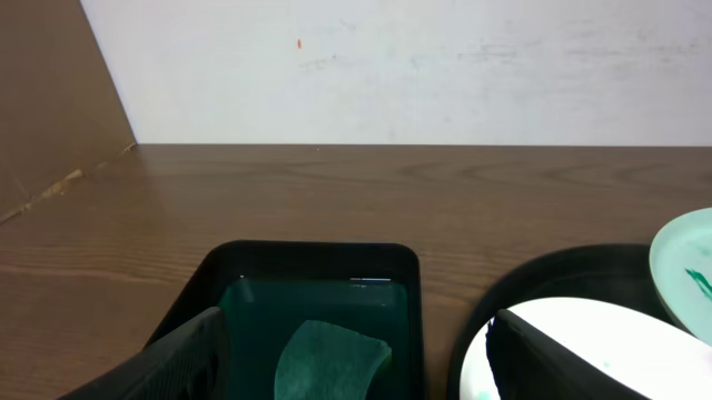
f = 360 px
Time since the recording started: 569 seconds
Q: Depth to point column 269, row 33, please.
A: Maybe 550 millimetres.
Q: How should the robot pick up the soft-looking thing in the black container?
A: Pinch it gently by its raised edge and lift it slowly so any liquid can drip back into the container.
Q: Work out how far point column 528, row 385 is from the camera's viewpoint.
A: Somewhere near 75 millimetres.
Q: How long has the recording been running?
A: 569 seconds
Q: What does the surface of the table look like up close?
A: It is brown with a streaky, wavy wood grain.
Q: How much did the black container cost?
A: I can't tell from the photo.
